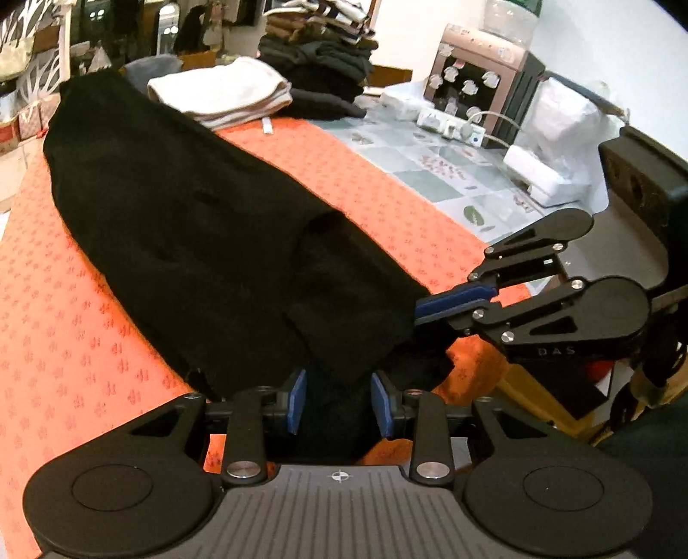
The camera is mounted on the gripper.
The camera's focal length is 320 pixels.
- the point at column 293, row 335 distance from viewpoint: 20.3 centimetres
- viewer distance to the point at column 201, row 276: 22.4 centimetres
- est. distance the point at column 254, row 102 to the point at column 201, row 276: 47.0 centimetres
